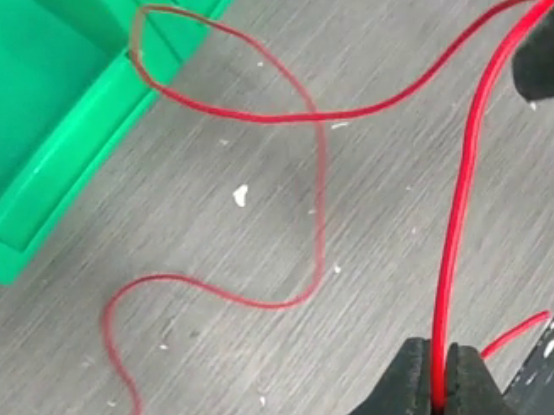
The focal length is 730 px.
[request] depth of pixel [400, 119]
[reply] ~0.408 m
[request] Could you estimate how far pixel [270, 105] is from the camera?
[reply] ~0.390 m
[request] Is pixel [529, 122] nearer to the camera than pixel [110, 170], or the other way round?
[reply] Pixel [110, 170]
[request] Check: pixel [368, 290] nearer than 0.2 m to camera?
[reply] No
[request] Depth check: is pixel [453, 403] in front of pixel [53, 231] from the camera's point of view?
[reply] Yes
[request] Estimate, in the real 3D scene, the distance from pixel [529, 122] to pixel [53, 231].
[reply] ~0.266 m
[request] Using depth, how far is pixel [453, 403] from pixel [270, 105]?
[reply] ~0.303 m
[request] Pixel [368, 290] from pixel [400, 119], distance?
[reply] ~0.097 m
